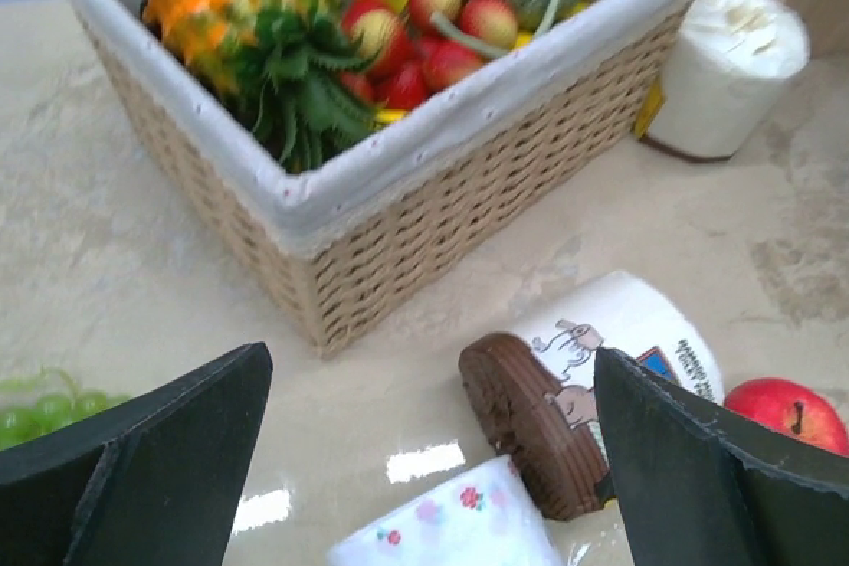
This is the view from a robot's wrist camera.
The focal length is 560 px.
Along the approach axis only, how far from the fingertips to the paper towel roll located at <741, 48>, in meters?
0.322 meters
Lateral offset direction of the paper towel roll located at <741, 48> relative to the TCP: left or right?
right
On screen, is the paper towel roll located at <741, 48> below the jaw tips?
no
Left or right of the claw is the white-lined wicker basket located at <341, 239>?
left
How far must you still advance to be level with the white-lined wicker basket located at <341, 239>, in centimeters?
12.6 centimeters
